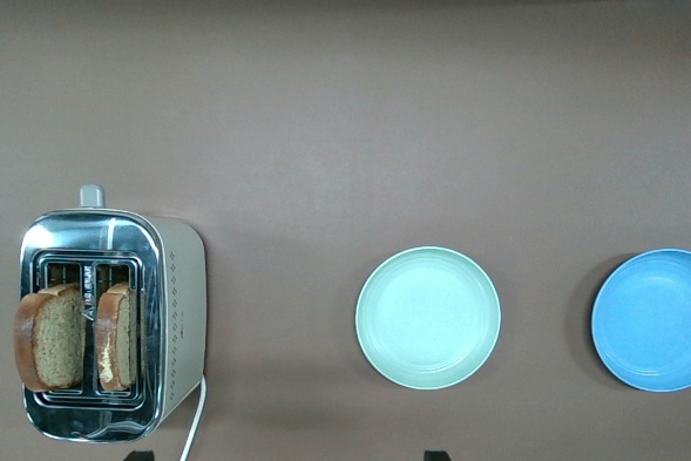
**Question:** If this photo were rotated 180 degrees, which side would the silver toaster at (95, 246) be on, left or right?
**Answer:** right

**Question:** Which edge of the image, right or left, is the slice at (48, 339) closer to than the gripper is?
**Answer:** left

